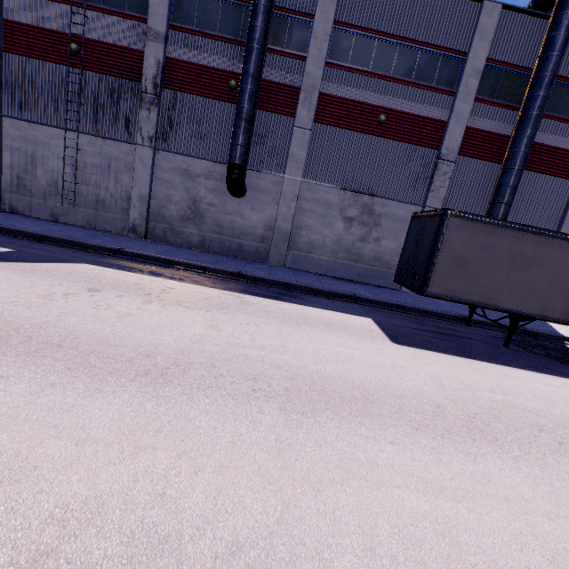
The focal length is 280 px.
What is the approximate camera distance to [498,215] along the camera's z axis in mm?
14414

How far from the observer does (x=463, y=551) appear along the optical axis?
254cm

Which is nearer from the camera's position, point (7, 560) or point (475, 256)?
point (7, 560)

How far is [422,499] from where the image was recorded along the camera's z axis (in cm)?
300

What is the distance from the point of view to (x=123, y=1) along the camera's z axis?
46.2 ft

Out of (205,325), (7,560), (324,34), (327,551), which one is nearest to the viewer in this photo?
(7,560)

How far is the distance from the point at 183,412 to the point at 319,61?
17.1 metres

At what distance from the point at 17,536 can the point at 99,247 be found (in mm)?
11723

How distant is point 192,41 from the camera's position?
1434 centimetres

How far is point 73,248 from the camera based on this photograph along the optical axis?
1129 cm

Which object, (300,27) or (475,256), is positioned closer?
(475,256)

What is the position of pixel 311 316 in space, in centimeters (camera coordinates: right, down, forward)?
(84, 98, 882)

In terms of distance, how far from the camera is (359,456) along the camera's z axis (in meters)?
3.42

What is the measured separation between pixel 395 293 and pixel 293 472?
528 inches

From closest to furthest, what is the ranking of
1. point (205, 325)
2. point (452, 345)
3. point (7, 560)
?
point (7, 560)
point (205, 325)
point (452, 345)

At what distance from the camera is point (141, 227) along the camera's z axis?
52.2ft

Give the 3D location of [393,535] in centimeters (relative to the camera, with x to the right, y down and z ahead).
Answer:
(98, 226, 256)

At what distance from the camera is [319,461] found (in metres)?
3.22

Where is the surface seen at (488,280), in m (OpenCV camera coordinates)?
(6.65, -0.13, 9.27)

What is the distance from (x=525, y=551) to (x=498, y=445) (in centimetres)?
178

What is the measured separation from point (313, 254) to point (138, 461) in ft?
47.7

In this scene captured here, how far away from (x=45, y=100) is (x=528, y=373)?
23.5 metres

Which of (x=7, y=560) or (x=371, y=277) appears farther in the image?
(x=371, y=277)
